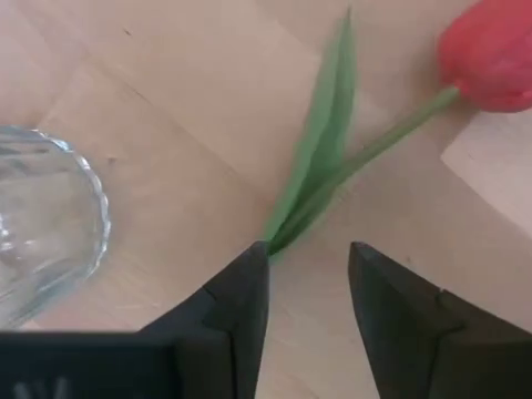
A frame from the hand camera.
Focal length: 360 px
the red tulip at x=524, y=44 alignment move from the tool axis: right by 5.7 cm / up by 6.1 cm
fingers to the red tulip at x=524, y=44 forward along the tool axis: 0.8 cm
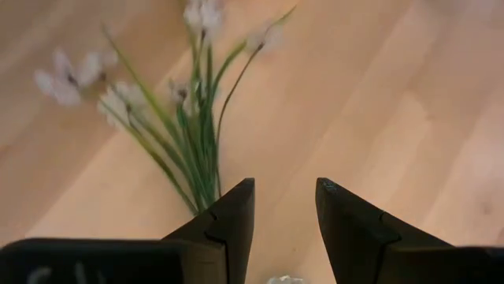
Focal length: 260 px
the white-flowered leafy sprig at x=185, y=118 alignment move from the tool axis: left by 7.0 cm / up by 0.1 cm
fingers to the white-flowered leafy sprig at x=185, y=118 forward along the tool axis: 11.7 cm
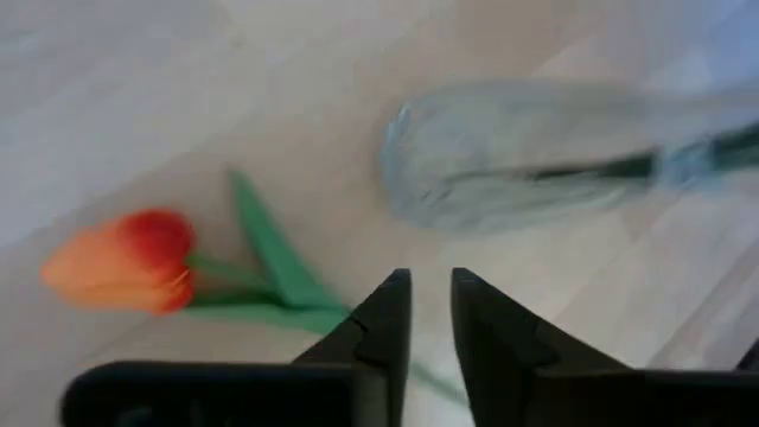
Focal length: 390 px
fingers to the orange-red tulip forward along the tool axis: 3.8 cm
